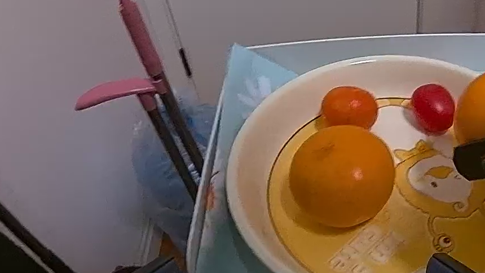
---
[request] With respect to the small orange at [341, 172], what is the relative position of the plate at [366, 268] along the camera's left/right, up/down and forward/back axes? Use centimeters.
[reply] 1.5 to the right, 5.3 down, 0.6 forward
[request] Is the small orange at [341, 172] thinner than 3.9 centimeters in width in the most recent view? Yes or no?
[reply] no
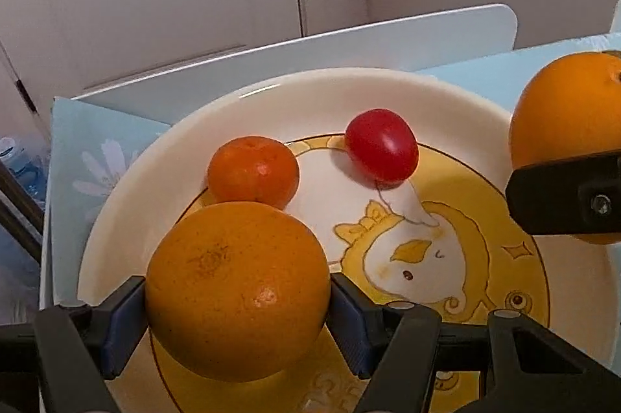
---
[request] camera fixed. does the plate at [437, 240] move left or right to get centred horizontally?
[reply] left
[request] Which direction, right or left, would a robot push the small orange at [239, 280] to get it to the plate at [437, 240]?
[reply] right
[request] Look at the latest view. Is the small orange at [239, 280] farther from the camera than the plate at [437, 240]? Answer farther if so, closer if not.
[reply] closer
